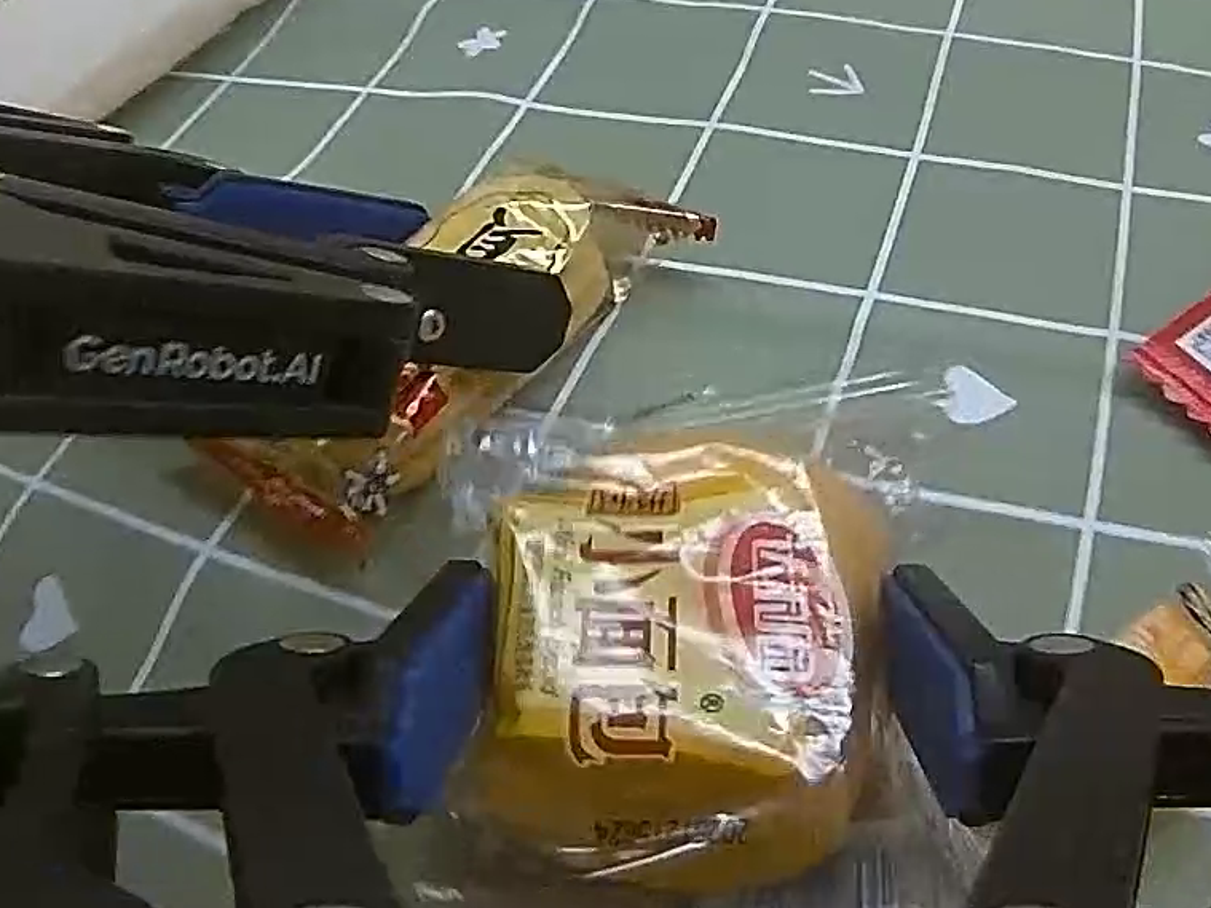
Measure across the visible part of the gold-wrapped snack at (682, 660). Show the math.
Physical size: about 3.9 cm
Endpoints: (496, 638), (871, 684)
Size in pixels = sqrt((871 - 496)^2 + (684 - 638)^2) = 378 px
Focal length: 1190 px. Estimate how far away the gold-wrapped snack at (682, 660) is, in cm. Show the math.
Depth = focal length * physical size / size in pixels = 1190 * 3.9 / 378 = 12.3 cm
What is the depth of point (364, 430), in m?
0.149
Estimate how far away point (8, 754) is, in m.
0.072
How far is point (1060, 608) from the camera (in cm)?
17.9
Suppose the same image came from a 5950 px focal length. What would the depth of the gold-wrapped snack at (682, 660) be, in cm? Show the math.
Depth = focal length * physical size / size in pixels = 5950 * 3.9 / 378 = 61.4 cm
